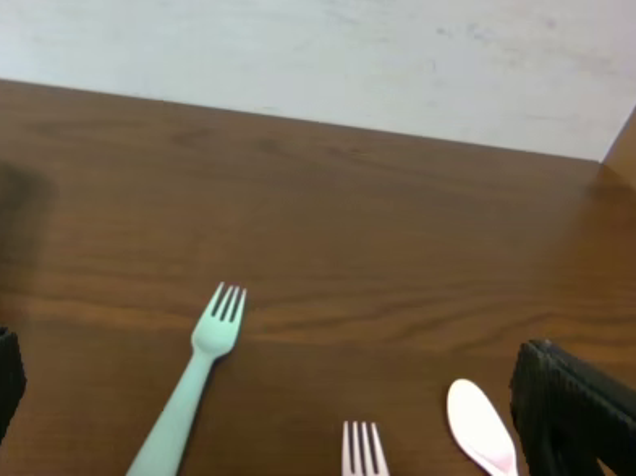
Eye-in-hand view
Question: Tell me whether the fork at 164,433 is above or below the gripper axis in the wrist view, and how far. In mm, please. A rough figure will do.
Answer: I'd say 151 millimetres down.

Question: how much left or right till im lined up with the fork at 164,433
In mm, please. A rough figure will do.
Answer: Looks like 50 millimetres left.

Question: find the forward offset of the fork at 164,433 from the fingertips along the tool axis
In mm, please. A rough figure will do.
Answer: It's 113 millimetres.

